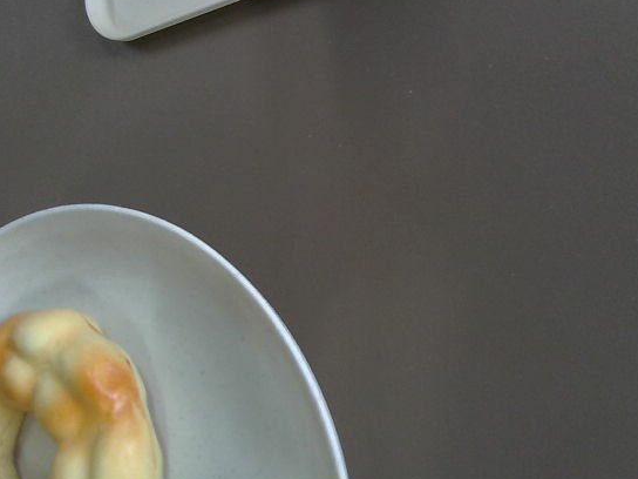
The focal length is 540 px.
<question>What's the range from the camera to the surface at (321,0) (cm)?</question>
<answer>Estimated at 31.9 cm.</answer>
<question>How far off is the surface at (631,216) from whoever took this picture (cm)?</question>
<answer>I'd say 25.8 cm.</answer>
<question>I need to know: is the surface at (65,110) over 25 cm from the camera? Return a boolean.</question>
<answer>True</answer>
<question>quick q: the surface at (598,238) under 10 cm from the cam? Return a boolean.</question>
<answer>False</answer>
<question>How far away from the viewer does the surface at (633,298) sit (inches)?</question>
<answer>Its depth is about 10.2 in.</answer>
